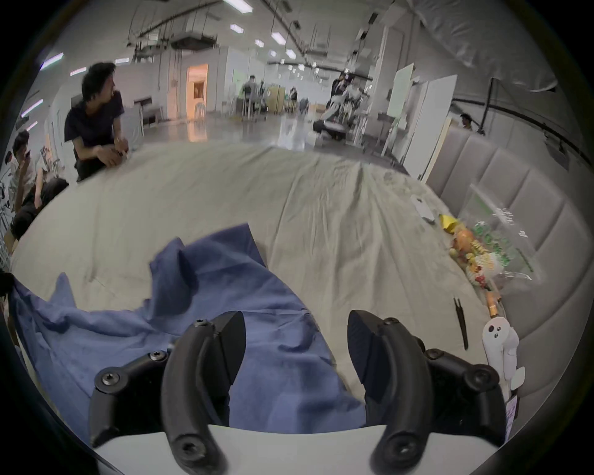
Input: Pixel 416,272 — depth? Report lengths in centimetres. Roughly is fine.
Output: 28 cm
Input: Pixel 384,295 — depth? Report lengths in centimetres. Roughly is fine.
Output: 24 cm
Input: Pixel 357,191 — depth? Report lengths in centimetres. Roughly is fine.
Output: 48 cm
Input: Pixel 328,195 — depth? Report lengths in centimetres. Roughly is fine.
Output: 43 cm
Input: Pixel 303,359 — depth? Report lengths in centimetres. Roughly is fine.
Output: 16 cm
Input: Pixel 194,285 — depth? Report lengths in centimetres. Roughly is fine.
Output: 20 cm
